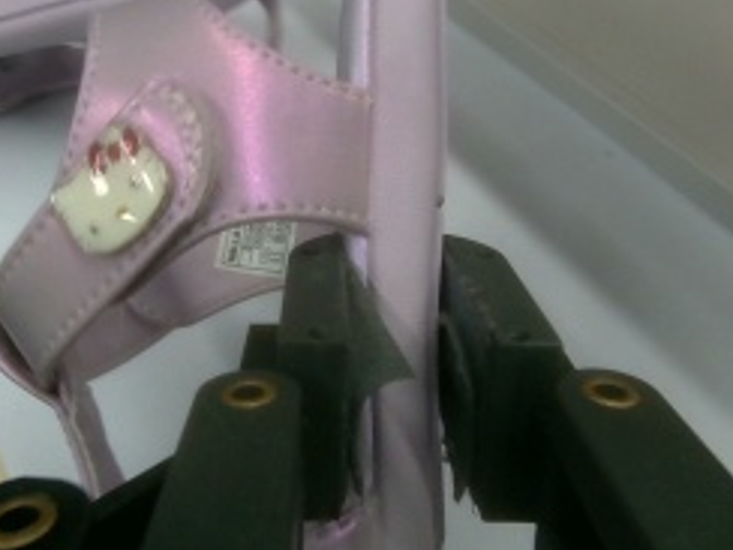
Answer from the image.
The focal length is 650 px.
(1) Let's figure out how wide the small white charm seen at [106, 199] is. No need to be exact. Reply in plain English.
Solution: The real width of the small white charm seen at [106, 199] is roughly 2 cm.
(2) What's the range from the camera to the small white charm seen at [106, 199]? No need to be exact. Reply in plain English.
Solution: The distance between the lens and the small white charm seen at [106, 199] is 10 cm.
